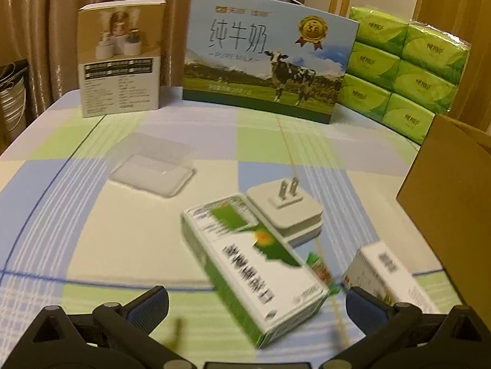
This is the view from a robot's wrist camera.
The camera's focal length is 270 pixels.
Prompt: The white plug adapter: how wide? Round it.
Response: 6 centimeters

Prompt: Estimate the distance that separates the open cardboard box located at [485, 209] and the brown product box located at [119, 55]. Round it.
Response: 48 centimeters

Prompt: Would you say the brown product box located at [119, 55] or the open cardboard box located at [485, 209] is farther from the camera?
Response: the brown product box

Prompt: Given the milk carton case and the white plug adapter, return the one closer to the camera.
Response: the white plug adapter

